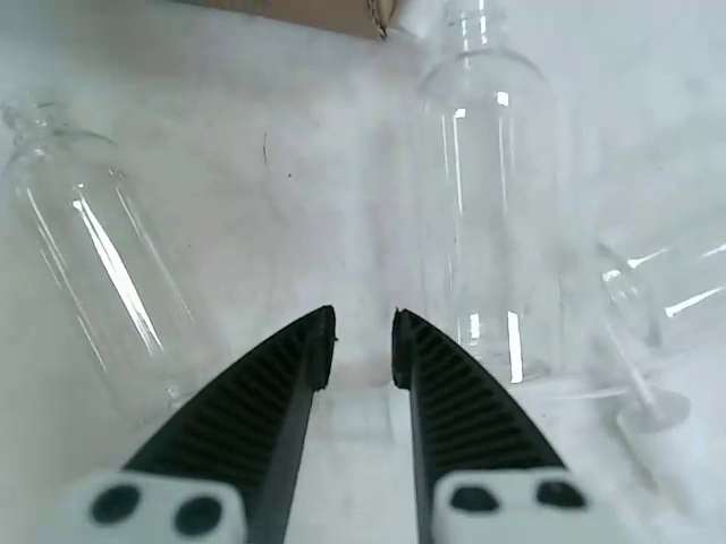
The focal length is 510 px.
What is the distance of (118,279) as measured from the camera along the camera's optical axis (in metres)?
0.195

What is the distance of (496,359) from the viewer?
0.187 m

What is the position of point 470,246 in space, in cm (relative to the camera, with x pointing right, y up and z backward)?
(3.5, 0.9, -18.4)

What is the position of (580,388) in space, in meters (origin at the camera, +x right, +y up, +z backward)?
(0.075, -0.042, -0.185)

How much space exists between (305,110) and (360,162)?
28 millimetres

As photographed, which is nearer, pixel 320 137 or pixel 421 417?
pixel 421 417

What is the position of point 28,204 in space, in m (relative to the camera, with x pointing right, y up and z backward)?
(-0.128, 0.025, -0.192)

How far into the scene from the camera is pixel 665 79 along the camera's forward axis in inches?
6.79

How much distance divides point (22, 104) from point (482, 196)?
0.176m

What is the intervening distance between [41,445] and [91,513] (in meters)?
0.163

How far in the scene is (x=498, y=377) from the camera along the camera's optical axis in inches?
7.37

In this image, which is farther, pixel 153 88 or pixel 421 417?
pixel 153 88

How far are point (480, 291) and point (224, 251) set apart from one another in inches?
3.82

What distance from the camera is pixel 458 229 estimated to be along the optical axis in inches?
7.23

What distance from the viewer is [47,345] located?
0.196 meters

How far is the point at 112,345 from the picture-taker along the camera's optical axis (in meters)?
0.194

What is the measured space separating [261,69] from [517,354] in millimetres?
140

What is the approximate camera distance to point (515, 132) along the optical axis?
0.178 m

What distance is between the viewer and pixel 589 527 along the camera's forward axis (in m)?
0.070

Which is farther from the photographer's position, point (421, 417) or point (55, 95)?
point (55, 95)

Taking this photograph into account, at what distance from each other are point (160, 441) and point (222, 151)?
0.424 ft
